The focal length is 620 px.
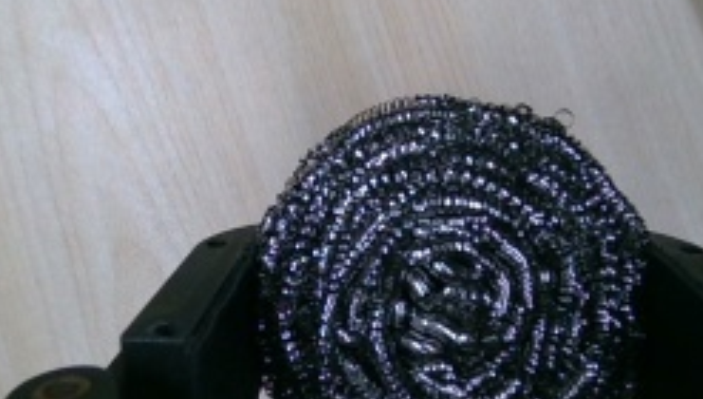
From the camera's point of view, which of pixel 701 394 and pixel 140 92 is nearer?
pixel 701 394

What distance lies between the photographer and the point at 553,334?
7.0 cm

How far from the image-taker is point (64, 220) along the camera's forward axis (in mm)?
155

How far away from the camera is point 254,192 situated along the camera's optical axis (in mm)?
152

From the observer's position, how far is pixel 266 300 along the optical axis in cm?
7.6

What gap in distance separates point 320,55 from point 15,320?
99 millimetres

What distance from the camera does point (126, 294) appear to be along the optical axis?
0.503 feet

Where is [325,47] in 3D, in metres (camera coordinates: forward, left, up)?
(0.152, 0.006, 0.037)

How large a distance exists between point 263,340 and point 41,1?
0.122 m

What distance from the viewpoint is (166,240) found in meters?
0.153

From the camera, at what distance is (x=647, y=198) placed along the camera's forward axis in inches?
5.75

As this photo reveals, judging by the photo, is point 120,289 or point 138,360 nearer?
point 138,360

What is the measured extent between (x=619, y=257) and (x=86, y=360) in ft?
0.429

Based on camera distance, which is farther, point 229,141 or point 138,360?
point 229,141

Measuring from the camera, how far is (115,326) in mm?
154

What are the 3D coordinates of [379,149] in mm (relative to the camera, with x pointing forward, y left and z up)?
(74, -3, 6)

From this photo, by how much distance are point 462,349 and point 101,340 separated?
0.374 ft

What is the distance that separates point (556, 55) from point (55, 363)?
144 mm

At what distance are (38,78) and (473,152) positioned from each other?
0.126 meters

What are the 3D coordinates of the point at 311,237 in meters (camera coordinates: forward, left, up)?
(0.074, 0.005, -0.005)

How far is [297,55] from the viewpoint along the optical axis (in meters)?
0.152
